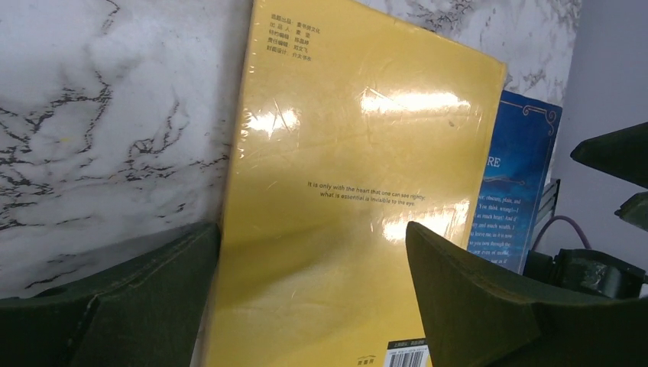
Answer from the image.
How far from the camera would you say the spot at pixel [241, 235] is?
144 millimeters
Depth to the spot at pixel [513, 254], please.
244 millimeters
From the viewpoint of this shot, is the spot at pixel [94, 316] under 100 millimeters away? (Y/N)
Y
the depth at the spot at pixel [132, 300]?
81 millimeters
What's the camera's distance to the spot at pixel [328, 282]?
166 millimeters
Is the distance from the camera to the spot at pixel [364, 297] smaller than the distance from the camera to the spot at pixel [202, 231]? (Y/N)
N
